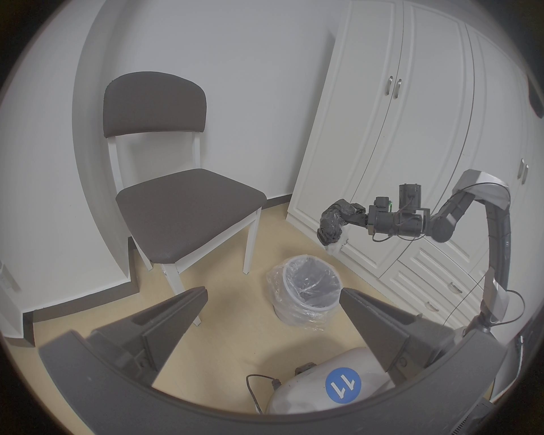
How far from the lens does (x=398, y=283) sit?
0.646 m

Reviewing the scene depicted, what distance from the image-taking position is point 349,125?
0.653 metres

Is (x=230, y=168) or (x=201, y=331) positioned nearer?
(x=201, y=331)

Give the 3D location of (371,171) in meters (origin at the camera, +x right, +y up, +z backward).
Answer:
(0.515, 0.240, -0.647)

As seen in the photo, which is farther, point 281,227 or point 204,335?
point 281,227

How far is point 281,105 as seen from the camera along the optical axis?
80.5 cm

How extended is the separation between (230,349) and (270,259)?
19.98 inches

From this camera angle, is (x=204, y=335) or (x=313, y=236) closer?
(x=204, y=335)

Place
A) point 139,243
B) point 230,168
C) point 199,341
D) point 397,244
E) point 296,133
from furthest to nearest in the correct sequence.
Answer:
1. point 296,133
2. point 230,168
3. point 397,244
4. point 199,341
5. point 139,243

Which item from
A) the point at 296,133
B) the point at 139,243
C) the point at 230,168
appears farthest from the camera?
the point at 296,133

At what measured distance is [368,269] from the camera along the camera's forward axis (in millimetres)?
776

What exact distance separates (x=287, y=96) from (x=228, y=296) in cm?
119.9

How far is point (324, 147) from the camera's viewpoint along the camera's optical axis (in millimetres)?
801

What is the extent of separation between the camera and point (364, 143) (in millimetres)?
630

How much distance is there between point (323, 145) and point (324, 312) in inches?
33.36

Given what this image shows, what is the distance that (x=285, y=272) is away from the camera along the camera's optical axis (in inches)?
19.26

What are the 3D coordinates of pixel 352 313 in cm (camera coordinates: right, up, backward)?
(4.9, -5.9, -7.3)

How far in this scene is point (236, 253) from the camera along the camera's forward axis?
81.5 cm

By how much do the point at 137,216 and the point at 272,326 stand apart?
23.89 inches

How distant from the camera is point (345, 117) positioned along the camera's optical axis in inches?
25.77

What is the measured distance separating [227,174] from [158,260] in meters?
0.729

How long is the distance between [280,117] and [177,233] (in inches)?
37.60

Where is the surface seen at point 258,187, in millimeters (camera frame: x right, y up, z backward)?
(-102, 236, -1105)
